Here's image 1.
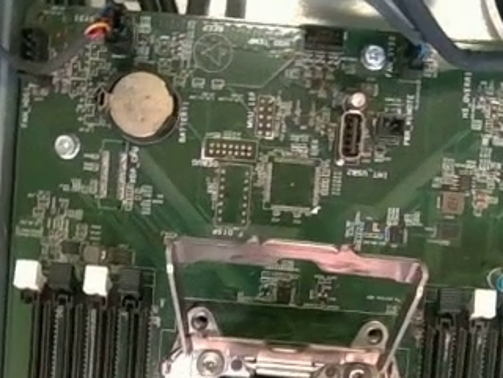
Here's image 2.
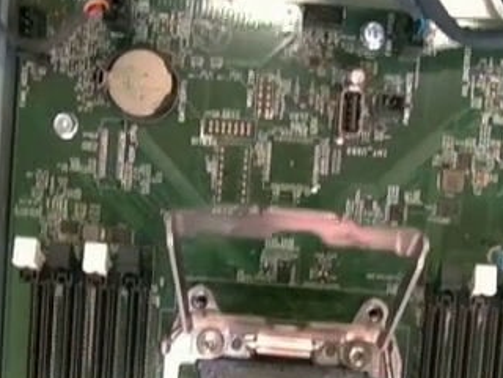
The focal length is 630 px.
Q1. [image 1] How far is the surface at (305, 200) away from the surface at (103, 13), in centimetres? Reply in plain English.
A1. Around 8.1 cm, point to point.

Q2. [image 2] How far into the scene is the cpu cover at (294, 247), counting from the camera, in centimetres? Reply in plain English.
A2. That's 19.8 cm.

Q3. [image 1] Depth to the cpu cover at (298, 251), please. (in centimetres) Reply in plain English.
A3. 19.6 cm, roughly.

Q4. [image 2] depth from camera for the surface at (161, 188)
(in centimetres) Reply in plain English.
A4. Estimated at 20.1 cm.

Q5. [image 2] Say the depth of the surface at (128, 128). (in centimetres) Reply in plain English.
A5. 20.3 cm from the camera.

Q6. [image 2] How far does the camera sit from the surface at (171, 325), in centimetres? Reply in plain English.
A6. The camera is 19.8 cm from the surface at (171, 325).

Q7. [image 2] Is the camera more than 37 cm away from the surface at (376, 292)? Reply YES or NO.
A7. NO.

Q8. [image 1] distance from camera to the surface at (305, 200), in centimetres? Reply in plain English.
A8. The camera is 19.9 cm from the surface at (305, 200).

